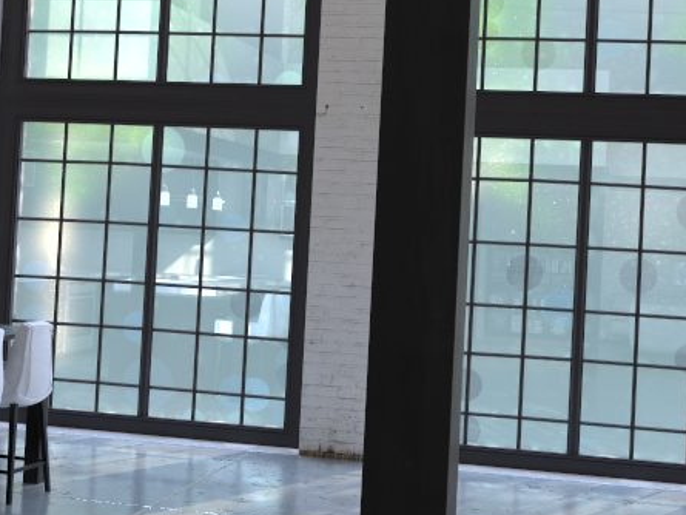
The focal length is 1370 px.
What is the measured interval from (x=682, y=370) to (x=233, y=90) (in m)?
3.58

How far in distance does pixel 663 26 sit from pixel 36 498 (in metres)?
4.99

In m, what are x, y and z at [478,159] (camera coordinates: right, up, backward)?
(0.92, 0.67, -9.28)

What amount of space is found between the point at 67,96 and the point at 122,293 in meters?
1.49

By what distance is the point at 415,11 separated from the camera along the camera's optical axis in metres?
2.51

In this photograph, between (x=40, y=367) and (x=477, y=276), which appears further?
(x=477, y=276)

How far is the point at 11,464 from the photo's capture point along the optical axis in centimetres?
716

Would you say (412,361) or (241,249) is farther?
(241,249)

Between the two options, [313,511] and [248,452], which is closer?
[313,511]

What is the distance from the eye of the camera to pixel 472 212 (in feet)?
30.5

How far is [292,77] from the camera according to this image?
9.55 m

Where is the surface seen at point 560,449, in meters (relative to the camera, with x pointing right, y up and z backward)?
(1.44, -1.27, -9.20)

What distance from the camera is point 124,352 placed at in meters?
9.82

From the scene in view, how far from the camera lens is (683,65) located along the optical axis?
9.01 metres

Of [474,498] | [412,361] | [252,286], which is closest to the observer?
[412,361]

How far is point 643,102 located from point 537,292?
1434 mm

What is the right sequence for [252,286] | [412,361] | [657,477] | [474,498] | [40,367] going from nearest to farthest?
[412,361], [40,367], [474,498], [657,477], [252,286]

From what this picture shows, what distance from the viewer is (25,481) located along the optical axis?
7.73m

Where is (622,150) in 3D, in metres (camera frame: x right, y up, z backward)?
(1.84, 0.71, -9.09)

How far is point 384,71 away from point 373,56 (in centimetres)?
665

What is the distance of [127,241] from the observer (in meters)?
9.81

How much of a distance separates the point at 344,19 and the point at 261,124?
0.97m

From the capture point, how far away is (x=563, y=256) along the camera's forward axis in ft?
30.1
